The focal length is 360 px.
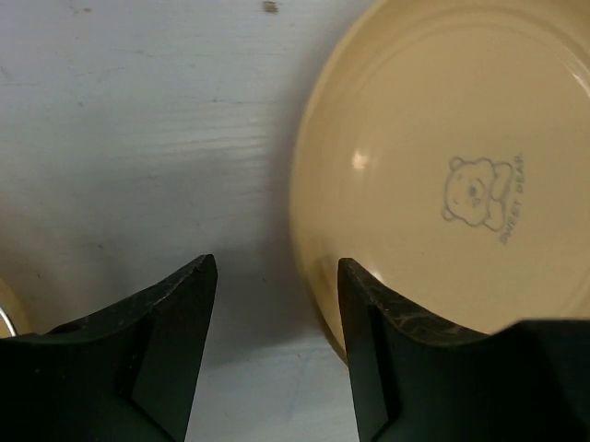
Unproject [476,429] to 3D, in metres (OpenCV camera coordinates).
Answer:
(0.024, 0.027, 0.046)

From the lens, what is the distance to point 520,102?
17.4 centimetres

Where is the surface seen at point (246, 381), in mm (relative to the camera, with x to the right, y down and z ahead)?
(-19, 72, 165)

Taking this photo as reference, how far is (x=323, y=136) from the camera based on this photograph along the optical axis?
0.16 m

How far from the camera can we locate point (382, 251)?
169mm

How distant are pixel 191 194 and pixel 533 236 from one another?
0.556ft

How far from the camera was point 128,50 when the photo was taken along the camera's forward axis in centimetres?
14.2

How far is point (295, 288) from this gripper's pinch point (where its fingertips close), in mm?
22

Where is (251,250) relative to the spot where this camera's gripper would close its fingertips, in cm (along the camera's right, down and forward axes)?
(-1.1, -0.5, 1.0)

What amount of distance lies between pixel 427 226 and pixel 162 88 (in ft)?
0.43

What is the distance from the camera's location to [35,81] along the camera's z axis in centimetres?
13.6

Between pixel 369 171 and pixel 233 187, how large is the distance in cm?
6.1

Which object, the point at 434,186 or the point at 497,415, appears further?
the point at 434,186

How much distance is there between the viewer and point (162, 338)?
3.57 inches

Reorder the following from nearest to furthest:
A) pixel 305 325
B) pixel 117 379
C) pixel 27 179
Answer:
pixel 117 379
pixel 27 179
pixel 305 325

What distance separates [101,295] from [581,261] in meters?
0.23

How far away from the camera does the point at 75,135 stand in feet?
0.46

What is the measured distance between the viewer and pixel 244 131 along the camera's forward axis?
0.506 feet

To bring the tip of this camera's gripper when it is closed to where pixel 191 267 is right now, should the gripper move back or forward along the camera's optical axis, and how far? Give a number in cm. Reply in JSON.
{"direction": "back", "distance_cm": 2.3}

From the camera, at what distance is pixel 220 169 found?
0.504ft

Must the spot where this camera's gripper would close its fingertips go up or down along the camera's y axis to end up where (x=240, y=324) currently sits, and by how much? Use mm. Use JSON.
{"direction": "down", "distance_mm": 28}

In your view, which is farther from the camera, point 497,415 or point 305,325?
point 305,325

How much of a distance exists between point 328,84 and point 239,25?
0.04 m

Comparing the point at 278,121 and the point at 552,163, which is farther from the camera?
the point at 552,163

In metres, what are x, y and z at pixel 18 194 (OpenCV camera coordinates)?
(-0.104, -0.011, 0.138)

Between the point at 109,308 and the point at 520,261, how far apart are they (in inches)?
7.37

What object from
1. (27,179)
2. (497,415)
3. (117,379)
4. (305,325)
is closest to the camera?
(497,415)
